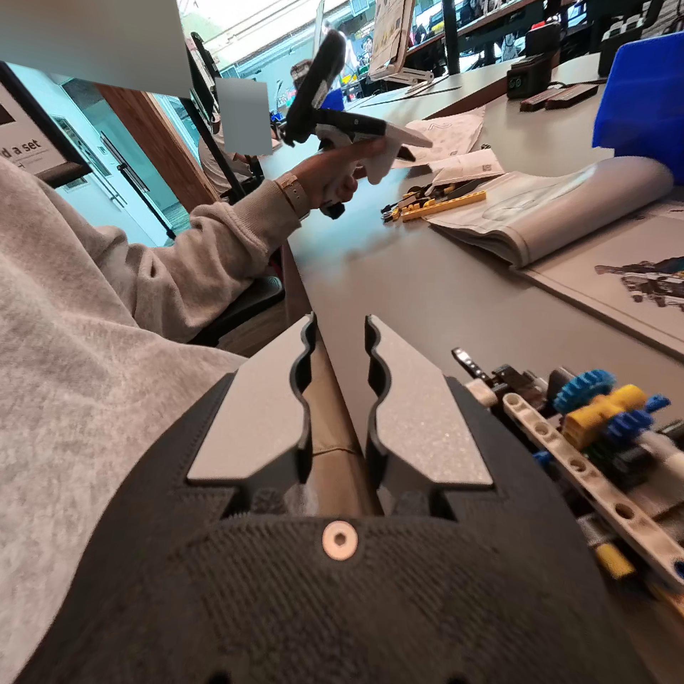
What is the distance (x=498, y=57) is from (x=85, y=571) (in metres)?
3.88

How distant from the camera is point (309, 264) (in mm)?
414

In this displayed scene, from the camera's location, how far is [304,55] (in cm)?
480.6

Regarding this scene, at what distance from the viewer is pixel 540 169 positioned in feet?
1.15

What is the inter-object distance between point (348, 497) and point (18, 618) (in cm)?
13.9

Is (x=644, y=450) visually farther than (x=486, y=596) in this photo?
Yes

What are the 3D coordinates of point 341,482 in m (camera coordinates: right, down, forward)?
(-0.001, 0.087, 0.178)

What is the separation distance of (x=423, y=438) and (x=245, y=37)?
22.948 ft

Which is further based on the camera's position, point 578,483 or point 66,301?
point 66,301

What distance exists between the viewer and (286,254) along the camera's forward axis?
1.773 ft

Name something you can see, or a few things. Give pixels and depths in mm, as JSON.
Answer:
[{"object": "partly built lego assembly", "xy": [592, 436], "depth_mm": 103}]

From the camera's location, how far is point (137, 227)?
175.28 inches

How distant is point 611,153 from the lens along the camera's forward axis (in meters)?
0.32

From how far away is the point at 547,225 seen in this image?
0.23 metres

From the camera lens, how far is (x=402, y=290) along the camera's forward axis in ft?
0.94

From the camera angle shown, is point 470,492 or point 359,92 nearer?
point 470,492

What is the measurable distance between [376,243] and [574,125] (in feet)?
1.08

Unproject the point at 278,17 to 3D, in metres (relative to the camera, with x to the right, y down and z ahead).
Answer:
(-1.027, -5.215, 4.609)
